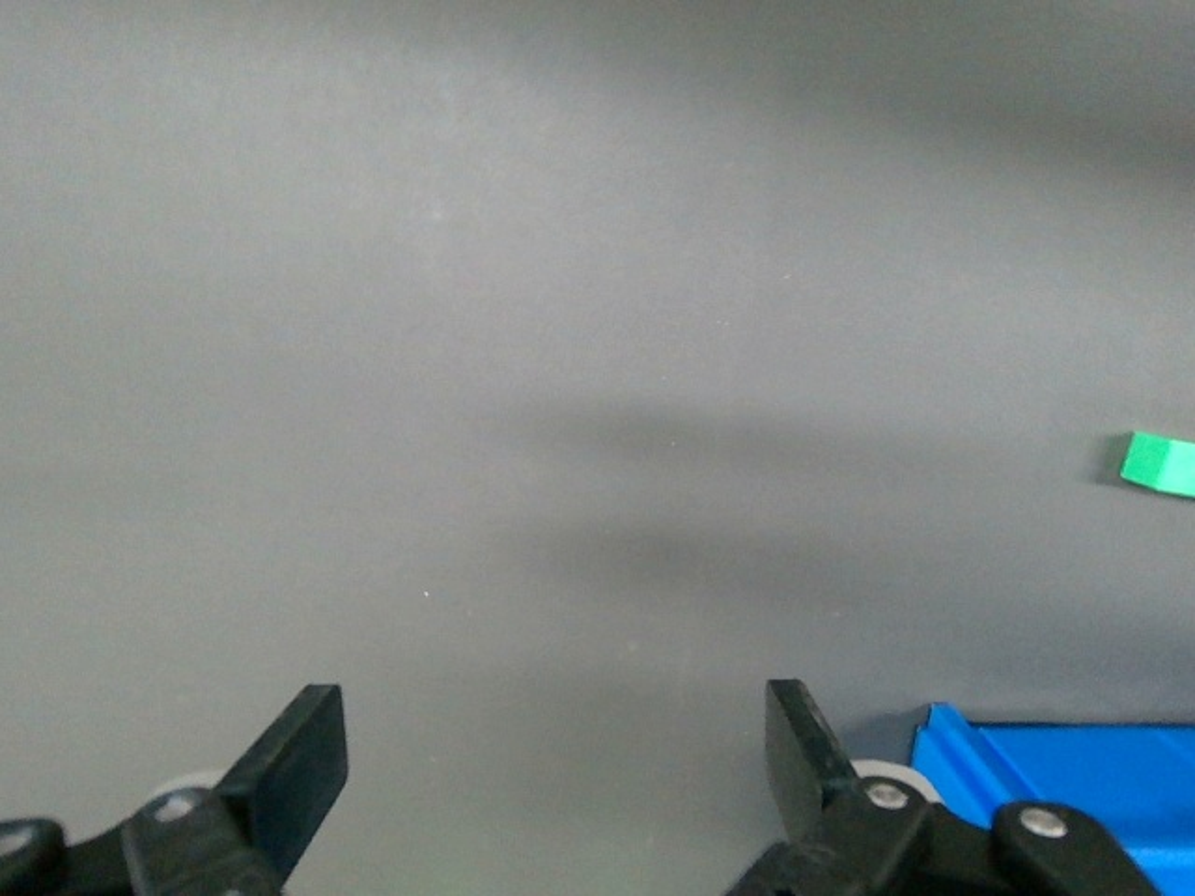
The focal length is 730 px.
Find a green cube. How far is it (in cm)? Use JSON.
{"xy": [1160, 462], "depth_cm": 50.3}
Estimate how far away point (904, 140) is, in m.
0.47
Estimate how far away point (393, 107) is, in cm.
44.7
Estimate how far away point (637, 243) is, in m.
0.47
